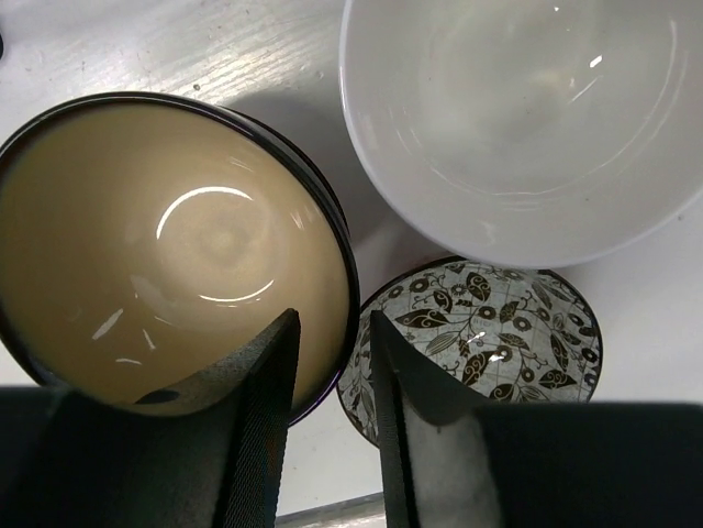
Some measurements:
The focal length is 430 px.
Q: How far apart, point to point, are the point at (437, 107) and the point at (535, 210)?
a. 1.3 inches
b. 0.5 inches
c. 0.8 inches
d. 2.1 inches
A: d. 2.1 inches
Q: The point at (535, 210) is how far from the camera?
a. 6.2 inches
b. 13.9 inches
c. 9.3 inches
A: a. 6.2 inches
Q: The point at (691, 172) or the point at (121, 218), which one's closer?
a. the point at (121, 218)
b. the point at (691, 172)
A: b. the point at (691, 172)
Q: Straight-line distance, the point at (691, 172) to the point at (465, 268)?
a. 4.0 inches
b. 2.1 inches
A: a. 4.0 inches
